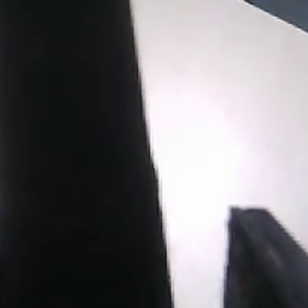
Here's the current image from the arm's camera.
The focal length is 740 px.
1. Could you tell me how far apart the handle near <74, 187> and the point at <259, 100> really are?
about 19.6 inches
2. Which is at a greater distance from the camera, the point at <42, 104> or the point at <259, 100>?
the point at <259, 100>
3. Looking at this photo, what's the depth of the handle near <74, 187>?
about 3.0 inches
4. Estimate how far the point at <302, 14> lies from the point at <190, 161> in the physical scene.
about 49.8 inches
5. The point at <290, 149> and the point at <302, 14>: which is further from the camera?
the point at <302, 14>
